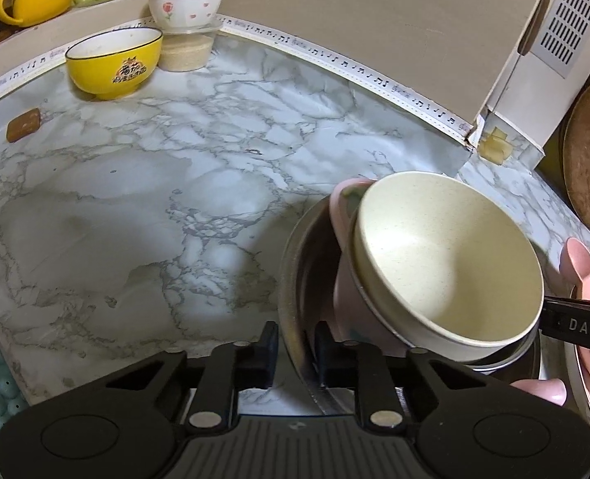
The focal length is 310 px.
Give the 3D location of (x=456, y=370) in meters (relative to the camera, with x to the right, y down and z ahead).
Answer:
(0.047, 0.037, 0.075)

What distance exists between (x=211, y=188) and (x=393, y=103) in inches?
9.10

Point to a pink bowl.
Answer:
(341, 219)

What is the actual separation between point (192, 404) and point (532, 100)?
62.3 cm

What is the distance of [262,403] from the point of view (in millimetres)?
162

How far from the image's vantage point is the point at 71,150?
10.04 inches

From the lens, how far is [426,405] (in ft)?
0.217

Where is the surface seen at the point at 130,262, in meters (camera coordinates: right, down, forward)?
(-0.118, 0.016, 0.199)

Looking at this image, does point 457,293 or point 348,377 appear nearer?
point 348,377

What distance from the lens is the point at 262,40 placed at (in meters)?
0.378

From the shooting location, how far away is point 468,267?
0.170 metres

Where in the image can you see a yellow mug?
(31, 1)

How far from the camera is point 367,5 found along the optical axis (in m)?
0.280

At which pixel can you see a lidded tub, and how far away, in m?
[186, 49], 0.364 m

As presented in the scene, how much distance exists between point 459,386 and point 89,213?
0.880ft

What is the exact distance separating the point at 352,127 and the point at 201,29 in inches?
10.11

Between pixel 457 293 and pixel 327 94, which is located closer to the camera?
pixel 457 293

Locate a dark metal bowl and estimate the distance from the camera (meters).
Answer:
(295,269), 0.152 meters

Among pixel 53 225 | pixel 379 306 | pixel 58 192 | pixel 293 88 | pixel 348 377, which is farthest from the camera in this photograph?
pixel 293 88

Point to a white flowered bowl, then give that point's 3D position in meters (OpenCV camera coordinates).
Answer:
[184,8], at (-0.143, -0.306, 0.301)

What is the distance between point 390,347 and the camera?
0.397ft

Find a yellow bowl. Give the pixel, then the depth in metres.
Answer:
[114,63], 0.261 metres

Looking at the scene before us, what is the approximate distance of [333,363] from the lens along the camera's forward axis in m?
0.095
